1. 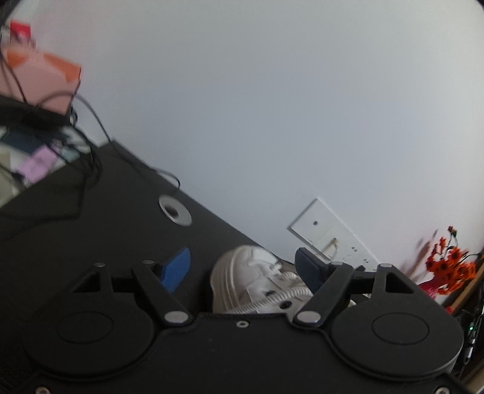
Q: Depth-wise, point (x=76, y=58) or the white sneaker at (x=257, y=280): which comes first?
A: white sneaker at (x=257, y=280)
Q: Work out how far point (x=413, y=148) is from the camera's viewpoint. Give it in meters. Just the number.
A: 0.472
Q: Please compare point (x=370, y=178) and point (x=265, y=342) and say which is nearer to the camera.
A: point (x=265, y=342)
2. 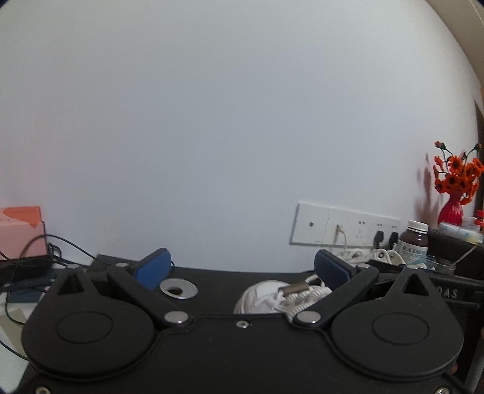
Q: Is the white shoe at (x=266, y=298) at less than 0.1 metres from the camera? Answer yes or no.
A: no
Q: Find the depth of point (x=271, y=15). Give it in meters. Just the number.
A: 0.415
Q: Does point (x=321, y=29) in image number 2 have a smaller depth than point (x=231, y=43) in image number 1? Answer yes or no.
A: no
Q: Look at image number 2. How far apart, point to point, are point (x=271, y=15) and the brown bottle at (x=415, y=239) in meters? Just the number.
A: 0.680
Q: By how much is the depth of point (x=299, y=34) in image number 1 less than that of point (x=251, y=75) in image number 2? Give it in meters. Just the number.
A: 0.084
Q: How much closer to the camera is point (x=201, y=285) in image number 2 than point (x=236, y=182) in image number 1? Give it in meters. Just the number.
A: 0.081
